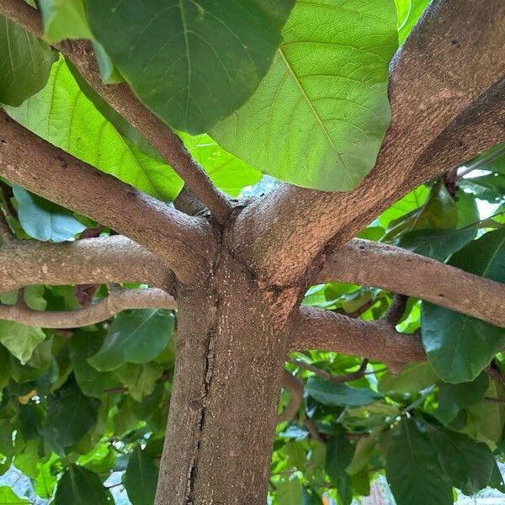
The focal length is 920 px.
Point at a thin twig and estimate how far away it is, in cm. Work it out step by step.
Pixel: (331, 375)
Opposite edges: (286, 360), (373, 372)
Size in the image = √((373 − 286)² + (372 − 360)²) = 88 px
Actual size ≈ 16.5 cm
Depth = focal length × actual size ÷ size in the image = 920 × 16.5 ÷ 88 = 172.5 cm
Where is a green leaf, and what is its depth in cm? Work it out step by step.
Pixel: (91, 135)
Opposite edges: (35, 95), (175, 194)
Size in the image = √((175 − 35)² + (194 − 95)²) = 171 px
Actual size ≈ 22.1 cm
Depth = focal length × actual size ÷ size in the image = 920 × 22.1 ÷ 171 = 118.9 cm
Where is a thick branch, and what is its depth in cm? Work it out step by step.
Pixel: (353, 337)
Opposite edges: (296, 326), (422, 350)
Size in the image = √((422 − 296)² + (350 − 326)²) = 128 px
Actual size ≈ 18.3 cm
Depth = focal length × actual size ÷ size in the image = 920 × 18.3 ÷ 128 = 131.5 cm
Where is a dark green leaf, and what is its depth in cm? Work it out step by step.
Pixel: (135, 338)
Opposite edges: (93, 364), (172, 315)
Size in the image = √((172 − 93)² + (364 − 315)²) = 93 px
Actual size ≈ 16.3 cm
Depth = focal length × actual size ÷ size in the image = 920 × 16.3 ÷ 93 = 161.2 cm
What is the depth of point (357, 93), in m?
0.95
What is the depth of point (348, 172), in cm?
95.5
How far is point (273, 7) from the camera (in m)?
0.80
